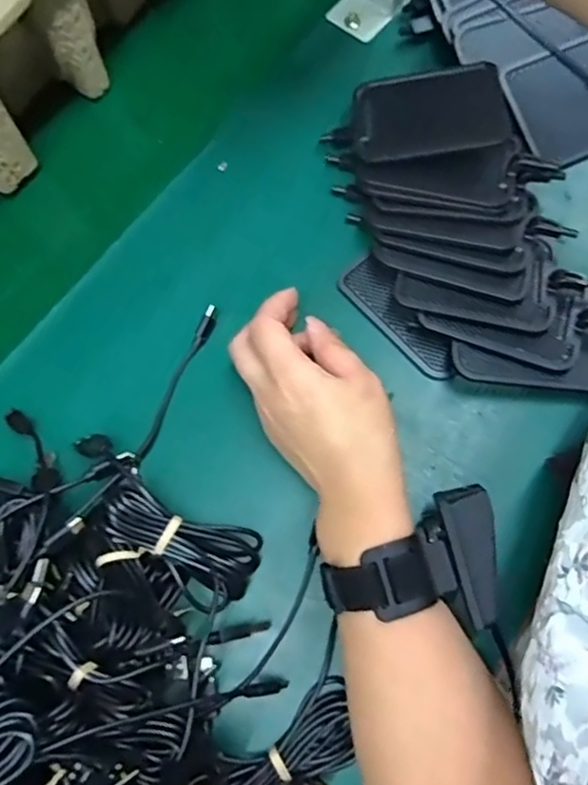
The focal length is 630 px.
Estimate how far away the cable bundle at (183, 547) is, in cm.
34.6
